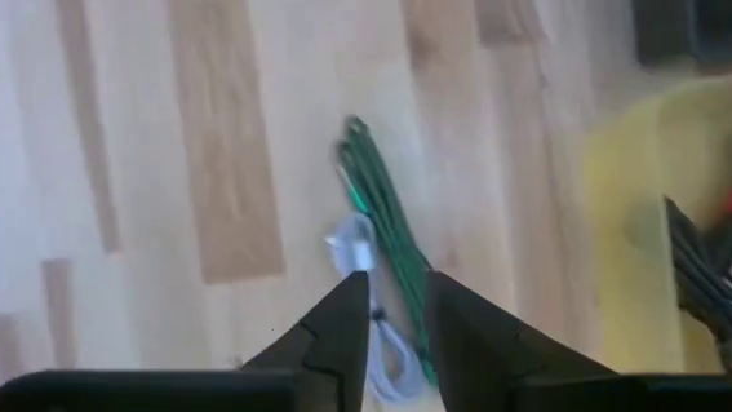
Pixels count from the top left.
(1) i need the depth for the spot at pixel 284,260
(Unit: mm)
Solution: 240
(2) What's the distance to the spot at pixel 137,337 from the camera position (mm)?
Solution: 232
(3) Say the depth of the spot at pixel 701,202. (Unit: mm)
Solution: 259
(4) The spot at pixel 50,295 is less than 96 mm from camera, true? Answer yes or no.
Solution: No.
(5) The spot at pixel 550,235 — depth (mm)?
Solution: 252
